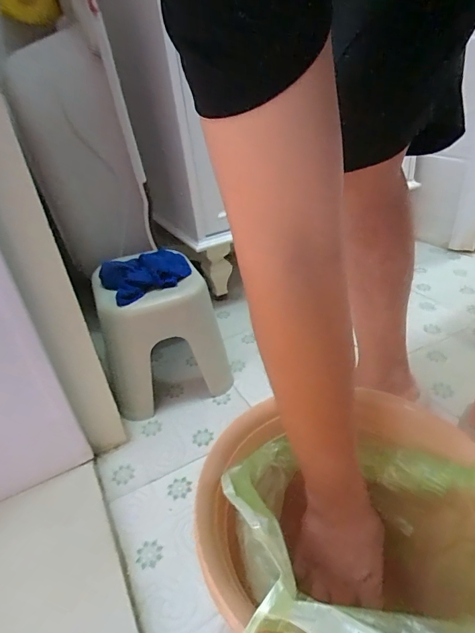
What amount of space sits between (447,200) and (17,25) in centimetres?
119.0

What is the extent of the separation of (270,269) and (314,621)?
0.733 ft

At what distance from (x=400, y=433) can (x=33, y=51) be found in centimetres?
98.9

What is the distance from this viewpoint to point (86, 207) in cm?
79.9

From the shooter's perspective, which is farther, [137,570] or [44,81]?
[44,81]

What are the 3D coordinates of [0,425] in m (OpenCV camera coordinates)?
(-0.381, 0.175, 0.630)

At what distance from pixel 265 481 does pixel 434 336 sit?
0.709m

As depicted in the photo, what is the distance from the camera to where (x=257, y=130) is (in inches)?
9.00

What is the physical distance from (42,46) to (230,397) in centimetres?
85.5

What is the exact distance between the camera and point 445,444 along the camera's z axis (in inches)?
14.43

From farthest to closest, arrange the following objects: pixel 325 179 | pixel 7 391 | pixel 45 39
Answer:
1. pixel 45 39
2. pixel 7 391
3. pixel 325 179

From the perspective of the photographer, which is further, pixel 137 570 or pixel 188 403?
pixel 188 403

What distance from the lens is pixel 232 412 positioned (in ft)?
2.559

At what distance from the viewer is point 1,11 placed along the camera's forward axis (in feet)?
2.602

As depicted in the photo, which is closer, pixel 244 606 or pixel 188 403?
pixel 244 606

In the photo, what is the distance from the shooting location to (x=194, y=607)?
49.5 centimetres

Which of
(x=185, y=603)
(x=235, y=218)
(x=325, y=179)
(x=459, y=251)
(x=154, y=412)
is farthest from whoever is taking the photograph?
(x=459, y=251)

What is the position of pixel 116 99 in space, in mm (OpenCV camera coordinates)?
(-230, -412, 745)

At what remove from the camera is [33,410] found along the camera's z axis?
0.673 meters

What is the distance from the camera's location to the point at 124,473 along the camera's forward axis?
2.187ft

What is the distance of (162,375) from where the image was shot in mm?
887

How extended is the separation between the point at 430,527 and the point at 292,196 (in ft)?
1.245

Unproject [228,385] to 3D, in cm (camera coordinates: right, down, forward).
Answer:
(-1.9, 14.3, 81.2)
